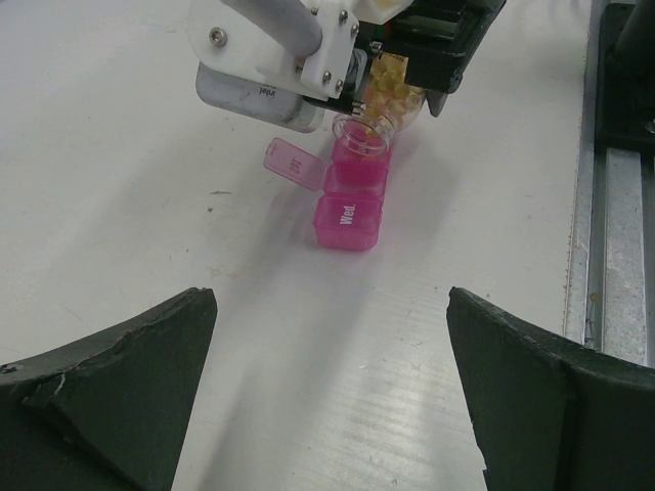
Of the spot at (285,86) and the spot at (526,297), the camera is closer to the spot at (285,86).
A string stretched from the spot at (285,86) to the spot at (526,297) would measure 18 cm.
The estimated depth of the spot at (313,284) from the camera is 24 cm.
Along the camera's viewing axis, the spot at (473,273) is 24 cm out.
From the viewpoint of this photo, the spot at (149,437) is 10 cm away.
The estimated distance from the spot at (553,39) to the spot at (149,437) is 43 cm.
